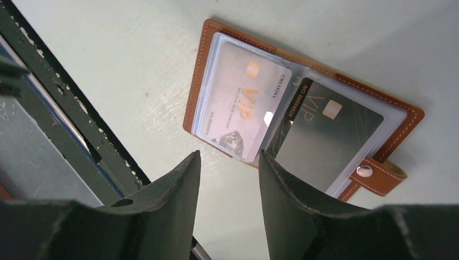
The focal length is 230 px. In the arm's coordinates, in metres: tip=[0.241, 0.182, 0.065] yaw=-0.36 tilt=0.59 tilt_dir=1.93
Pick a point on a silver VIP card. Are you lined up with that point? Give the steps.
Silver VIP card: pixel (249, 81)
Spot straight below the gripper: (251, 128)
Offset right in the image ≈ -0.004 m
Offset up in the image ≈ 0.038 m
Image right, in the arm's axes = (cos(yaw), sin(yaw)) = (cos(-0.36), sin(-0.36)) = (0.936, -0.352)
Image up, in the arm's axes = (-sin(yaw), cos(yaw)) = (0.352, 0.936)
Move = offset right × image right + offset up × image up = -0.004 × (0.936, -0.352) + 0.038 × (0.352, 0.936) = (0.010, 0.037) m
Goal = tip + move = (0.241, 0.182) + (0.010, 0.037) = (0.251, 0.219) m
Distance to move = √(0.010² + 0.037²) = 0.038 m
Lined up (within 0.02 m)? 0.038 ≥ 0.02, so no
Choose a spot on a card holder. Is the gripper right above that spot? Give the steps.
Card holder: pixel (387, 175)
Spot straight below the gripper: (251, 128)
Offset right in the image ≈ 0.098 m
Offset up in the image ≈ -0.012 m
Image right, in the arm's axes = (cos(yaw), sin(yaw)) = (cos(-0.36), sin(-0.36)) = (0.936, -0.352)
Image up, in the arm's axes = (-sin(yaw), cos(yaw)) = (0.352, 0.936)
Move = offset right × image right + offset up × image up = 0.098 × (0.936, -0.352) + (-0.012) × (0.352, 0.936) = (0.088, -0.046) m
Goal = tip + move = (0.241, 0.182) + (0.088, -0.046) = (0.329, 0.136) m
Distance to move = √(0.088² + (-0.046)²) = 0.099 m
Lined up (within 0.02 m)? 0.099 ≥ 0.02, so no
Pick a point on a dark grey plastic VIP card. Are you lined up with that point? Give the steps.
Dark grey plastic VIP card: pixel (329, 125)
Spot straight below the gripper: (251, 128)
Offset right in the image ≈ 0.055 m
Offset up in the image ≈ 0.015 m
Image right, in the arm's axes = (cos(yaw), sin(yaw)) = (cos(-0.36), sin(-0.36)) = (0.936, -0.352)
Image up, in the arm's axes = (-sin(yaw), cos(yaw)) = (0.352, 0.936)
Move = offset right × image right + offset up × image up = 0.055 × (0.936, -0.352) + 0.015 × (0.352, 0.936) = (0.057, -0.005) m
Goal = tip + move = (0.241, 0.182) + (0.057, -0.005) = (0.298, 0.177) m
Distance to move = √(0.057² + (-0.005)²) = 0.057 m
Lined up (within 0.02 m)? 0.057 ≥ 0.02, so no
